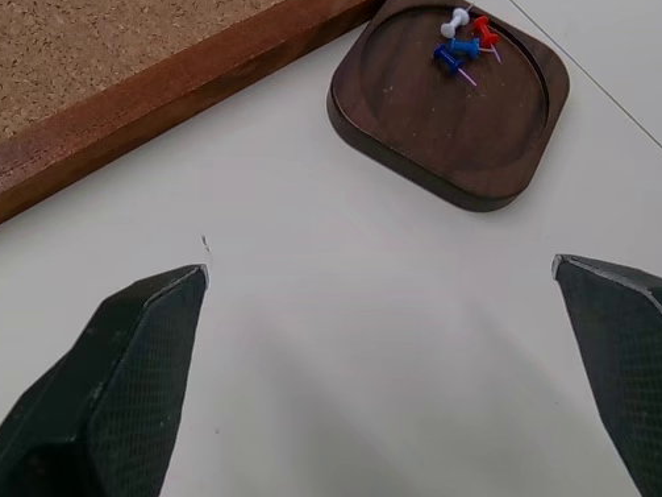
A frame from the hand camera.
the surface at (23, 307) camera depth: 165 mm.
the surface at (21, 59) camera depth: 178 mm.
the surface at (40, 285) camera depth: 168 mm.
the surface at (365, 139) camera depth: 195 mm.
